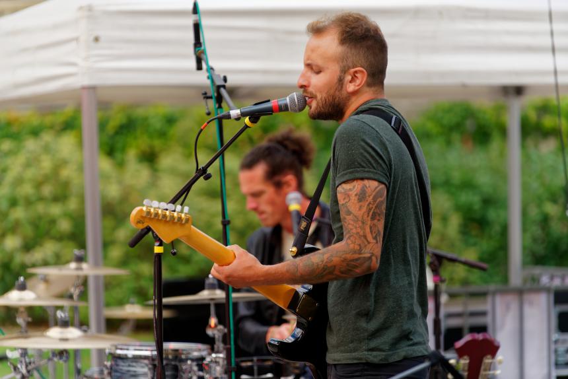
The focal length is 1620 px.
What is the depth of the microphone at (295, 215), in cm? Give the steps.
Edge pixels: (293, 191), (293, 235)
True size across the line of sight ≈ 21.7 cm
Size in pixels = 235 - 191 = 44 px
Distance = focal length * true size / size in pixels = 1620 * 21.7 / 44 = 799.0 cm
